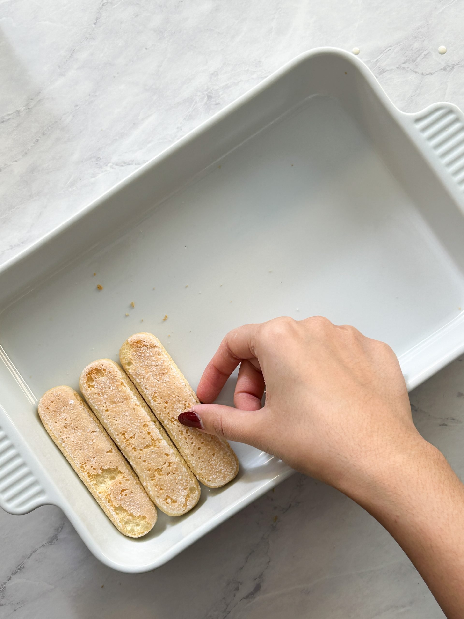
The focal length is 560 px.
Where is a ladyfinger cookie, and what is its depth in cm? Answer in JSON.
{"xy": [174, 403], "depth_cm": 36.6}
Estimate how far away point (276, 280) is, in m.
0.386
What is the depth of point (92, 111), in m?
0.397
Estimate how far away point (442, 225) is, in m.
0.384
